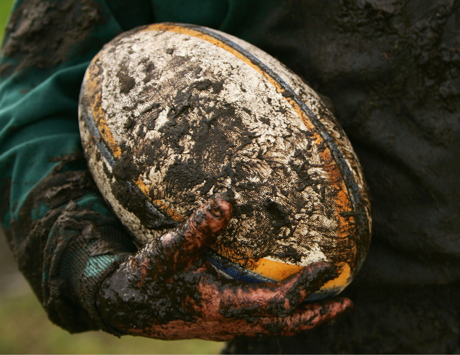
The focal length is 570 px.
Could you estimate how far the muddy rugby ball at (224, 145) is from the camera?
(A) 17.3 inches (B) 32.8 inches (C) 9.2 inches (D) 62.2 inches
A

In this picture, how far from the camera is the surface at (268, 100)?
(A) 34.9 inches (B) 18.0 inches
B

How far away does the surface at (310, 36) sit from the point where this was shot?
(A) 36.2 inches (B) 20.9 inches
B

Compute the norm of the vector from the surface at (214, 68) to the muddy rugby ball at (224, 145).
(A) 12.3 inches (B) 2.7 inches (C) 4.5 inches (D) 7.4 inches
B

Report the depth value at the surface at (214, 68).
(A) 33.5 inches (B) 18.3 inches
B

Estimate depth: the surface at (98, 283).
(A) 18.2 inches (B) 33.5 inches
A

